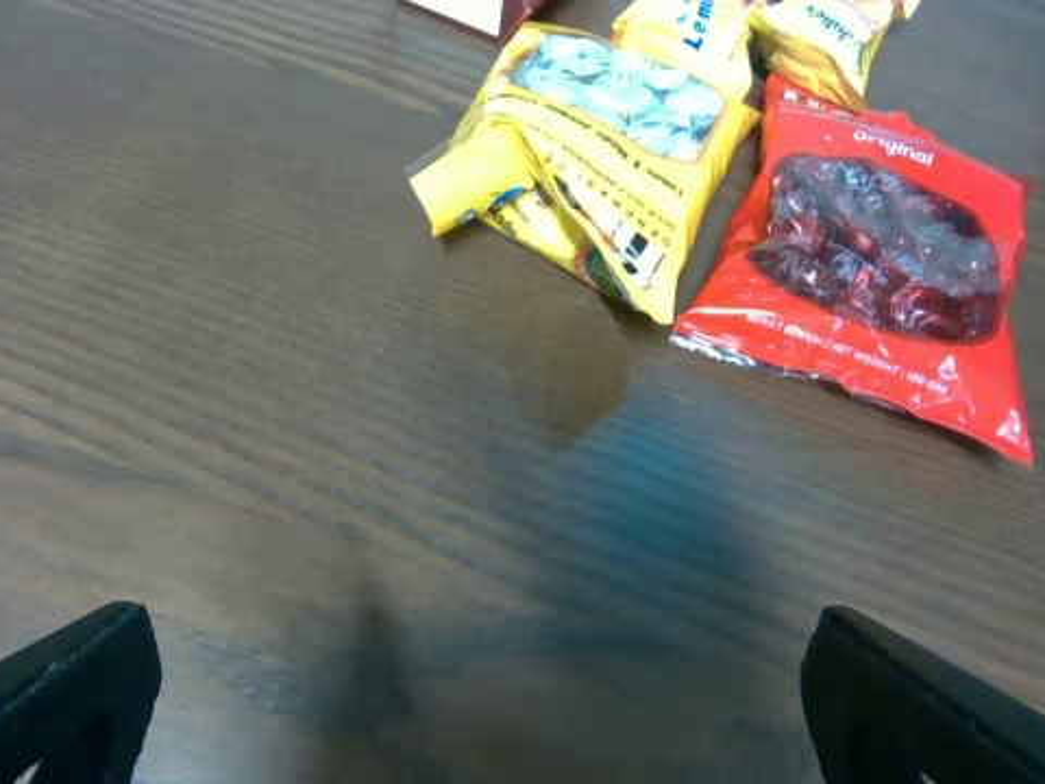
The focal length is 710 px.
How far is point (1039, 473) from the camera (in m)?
0.231
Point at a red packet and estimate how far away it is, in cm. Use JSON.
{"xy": [854, 295], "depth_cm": 22.8}
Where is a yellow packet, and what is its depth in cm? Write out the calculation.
Position in the image: (628, 118)
Edges: (489, 75), (724, 173)
Size in the image = sqrt((724 - 489)^2 + (173 - 75)^2) = 255 px
True size: about 9.2 cm
Distance = focal length * true size / size in the image = 710 * 9.2 / 255 = 25.6 cm
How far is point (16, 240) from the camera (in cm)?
23.4
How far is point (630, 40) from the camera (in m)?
0.303
